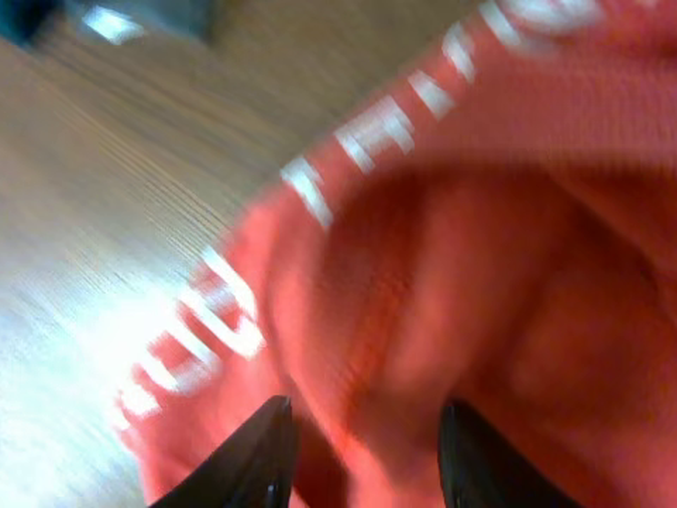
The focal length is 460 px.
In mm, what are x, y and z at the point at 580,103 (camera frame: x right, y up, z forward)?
(43, 27, 78)

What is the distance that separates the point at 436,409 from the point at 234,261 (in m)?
0.07

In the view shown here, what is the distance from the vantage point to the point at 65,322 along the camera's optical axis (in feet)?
0.76

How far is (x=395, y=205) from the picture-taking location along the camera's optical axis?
10.1 centimetres

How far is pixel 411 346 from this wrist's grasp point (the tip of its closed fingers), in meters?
0.02

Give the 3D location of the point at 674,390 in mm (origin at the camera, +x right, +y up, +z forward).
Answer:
(61, -25, 79)

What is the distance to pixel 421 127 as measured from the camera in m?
0.13

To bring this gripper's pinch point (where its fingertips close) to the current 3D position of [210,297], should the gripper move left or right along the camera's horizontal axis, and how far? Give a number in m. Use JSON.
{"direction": "left", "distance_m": 0.043}

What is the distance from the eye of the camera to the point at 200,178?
19.5 cm

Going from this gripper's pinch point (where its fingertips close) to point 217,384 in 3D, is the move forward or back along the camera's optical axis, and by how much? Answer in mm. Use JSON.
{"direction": "forward", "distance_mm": 42}

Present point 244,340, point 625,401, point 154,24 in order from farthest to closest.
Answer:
point 154,24 → point 244,340 → point 625,401

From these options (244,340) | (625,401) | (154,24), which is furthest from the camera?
(154,24)

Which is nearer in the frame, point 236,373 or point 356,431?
point 356,431

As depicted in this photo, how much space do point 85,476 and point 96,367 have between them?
0.05m

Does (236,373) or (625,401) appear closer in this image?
(625,401)

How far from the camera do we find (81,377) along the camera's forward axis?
0.22 metres

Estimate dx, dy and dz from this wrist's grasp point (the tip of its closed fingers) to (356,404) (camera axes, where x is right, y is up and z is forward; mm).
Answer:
(-2, 2, 5)

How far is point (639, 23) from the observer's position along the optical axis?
0.08 meters

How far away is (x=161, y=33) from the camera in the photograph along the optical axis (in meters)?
0.21

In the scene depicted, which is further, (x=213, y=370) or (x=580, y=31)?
(x=213, y=370)

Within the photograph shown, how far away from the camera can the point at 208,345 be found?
0.14m

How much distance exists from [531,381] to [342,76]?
12.4 cm

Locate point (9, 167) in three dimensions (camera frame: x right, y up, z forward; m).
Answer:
(-0.182, 0.048, 0.262)

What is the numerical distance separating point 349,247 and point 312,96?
87 millimetres

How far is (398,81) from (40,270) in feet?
0.68

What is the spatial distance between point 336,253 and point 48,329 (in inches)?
7.76

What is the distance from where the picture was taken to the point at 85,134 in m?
0.23
